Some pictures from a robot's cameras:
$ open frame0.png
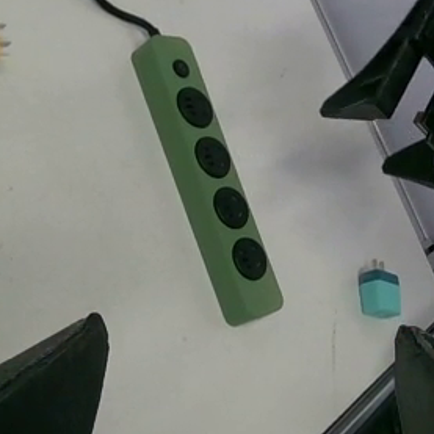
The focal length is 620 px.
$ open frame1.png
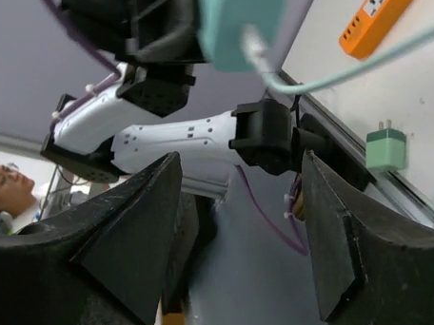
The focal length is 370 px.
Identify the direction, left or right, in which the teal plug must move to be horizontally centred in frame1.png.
left
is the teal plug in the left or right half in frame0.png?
right
